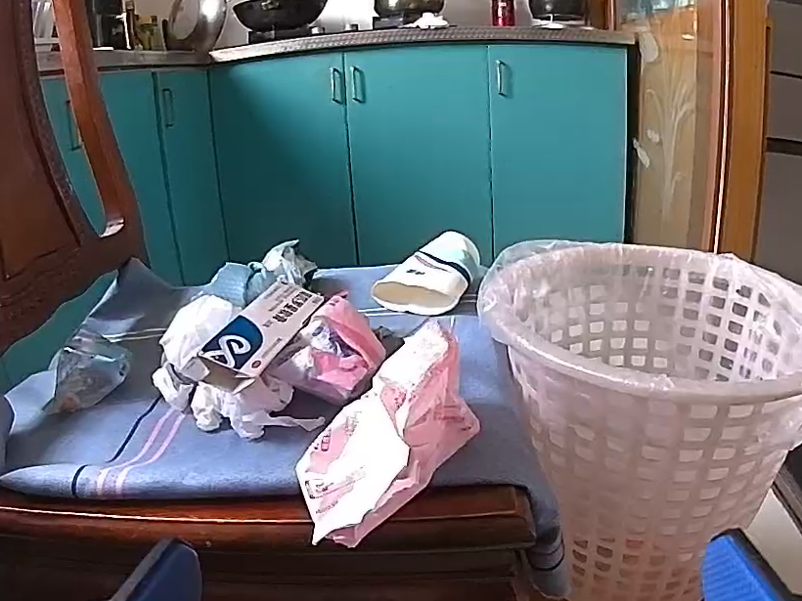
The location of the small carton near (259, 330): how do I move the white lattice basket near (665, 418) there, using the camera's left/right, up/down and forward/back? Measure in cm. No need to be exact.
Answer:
Left 25 cm, then up 5 cm, then forward 3 cm
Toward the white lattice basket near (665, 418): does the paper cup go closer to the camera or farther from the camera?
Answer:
Closer
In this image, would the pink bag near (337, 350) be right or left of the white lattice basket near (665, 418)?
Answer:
Left
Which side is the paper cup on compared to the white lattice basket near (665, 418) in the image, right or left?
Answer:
Left
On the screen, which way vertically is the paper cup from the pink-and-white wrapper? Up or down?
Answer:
Up
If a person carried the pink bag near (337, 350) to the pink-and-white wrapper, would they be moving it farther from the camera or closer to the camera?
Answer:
Closer
